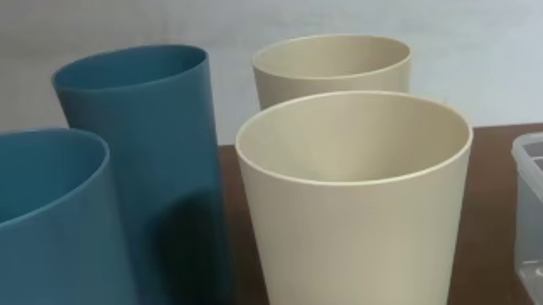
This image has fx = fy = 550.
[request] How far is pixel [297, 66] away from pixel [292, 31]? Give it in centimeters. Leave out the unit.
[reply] 25.7
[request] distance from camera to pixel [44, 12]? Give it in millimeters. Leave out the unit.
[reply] 592
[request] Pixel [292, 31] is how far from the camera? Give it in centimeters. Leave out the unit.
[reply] 58.6
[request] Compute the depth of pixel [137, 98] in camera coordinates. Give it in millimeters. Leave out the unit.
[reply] 295
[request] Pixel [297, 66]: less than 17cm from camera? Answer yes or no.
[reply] No
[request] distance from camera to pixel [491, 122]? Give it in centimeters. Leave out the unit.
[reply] 61.5
